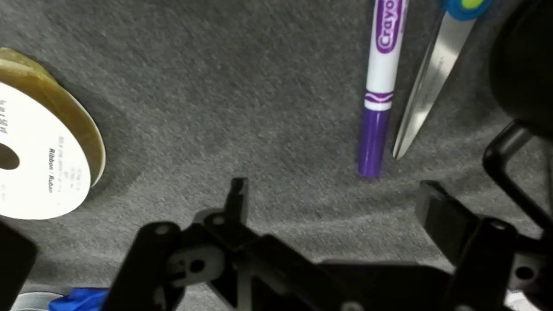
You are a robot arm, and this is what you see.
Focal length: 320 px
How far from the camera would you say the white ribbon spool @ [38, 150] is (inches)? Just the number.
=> 7.1
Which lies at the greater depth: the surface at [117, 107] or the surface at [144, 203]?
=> surface at [144, 203]
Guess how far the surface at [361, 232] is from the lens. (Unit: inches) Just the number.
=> 9.7
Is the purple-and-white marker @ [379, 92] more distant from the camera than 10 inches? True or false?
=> False
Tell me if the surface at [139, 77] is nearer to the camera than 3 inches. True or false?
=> False
